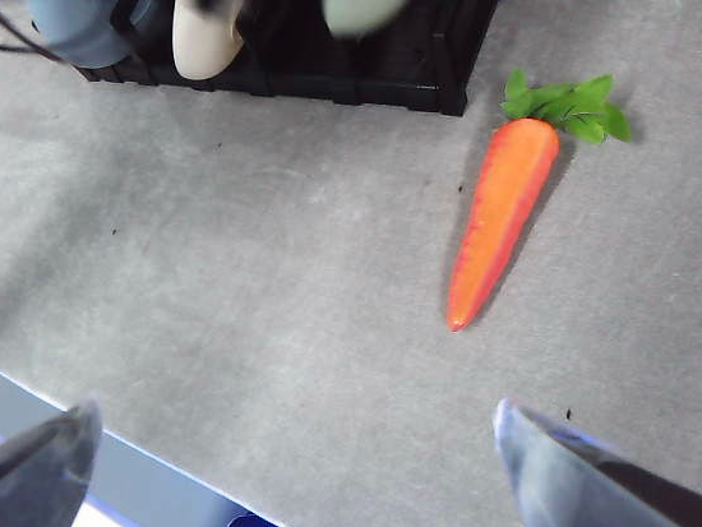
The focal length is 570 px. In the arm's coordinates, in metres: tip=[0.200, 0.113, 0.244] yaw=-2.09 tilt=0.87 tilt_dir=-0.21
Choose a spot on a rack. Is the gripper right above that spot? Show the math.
Rack: pixel (396, 63)
Where the gripper would land: (439, 514)
Gap right in the image ≈ 0.003 m
Gap up in the image ≈ 0.328 m
Image right, in the arm's axes = (cos(yaw), sin(yaw)) = (cos(-2.09), sin(-2.09)) = (-0.496, -0.868)
Image up, in the arm's axes = (-sin(yaw), cos(yaw)) = (0.868, -0.496)
Move = gap right * image right + gap up * image up = 0.003 * (-0.496, -0.868) + 0.328 * (0.868, -0.496) = (0.283, -0.165) m
Target = tip + move = (0.200, 0.113) + (0.283, -0.165) = (0.483, -0.052) m
Length of the move = sqrt(0.283^2 + (-0.165)^2) = 0.328 m
Lined up (within 0.02 m)? 0.328 >= 0.02, so no
